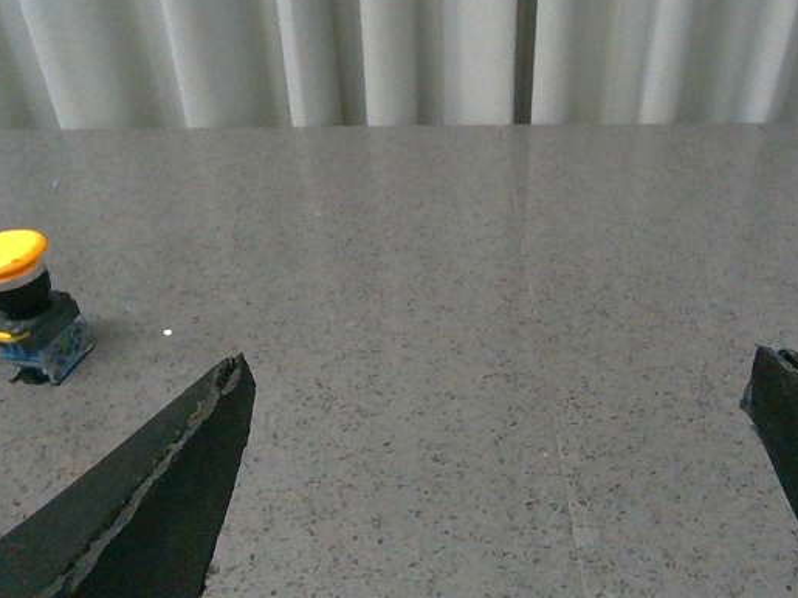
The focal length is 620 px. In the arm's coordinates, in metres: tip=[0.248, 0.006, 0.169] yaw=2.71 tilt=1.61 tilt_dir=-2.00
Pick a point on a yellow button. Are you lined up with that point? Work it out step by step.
Yellow button: at (17, 305)
Spot straight below the gripper: below the picture
Gap right in the picture ~ -0.219 m
Gap up in the picture ~ 0.175 m
Picture right, in the arm's axes = (cos(yaw), sin(yaw)) = (cos(2.71), sin(2.71)) = (-0.908, 0.418)
Picture up, in the arm's axes = (-sin(yaw), cos(yaw)) = (-0.418, -0.908)
Move = gap right * picture right + gap up * picture up = -0.219 * (-0.908, 0.418) + 0.175 * (-0.418, -0.908) = (0.126, -0.250) m
New position = tip + move = (0.248, 0.006) + (0.126, -0.250) = (0.374, -0.244) m
Length of the move = sqrt(0.126**2 + (-0.250)**2) = 0.280 m
Lined up (within 0.02 m)? 0.280 >= 0.02, so no
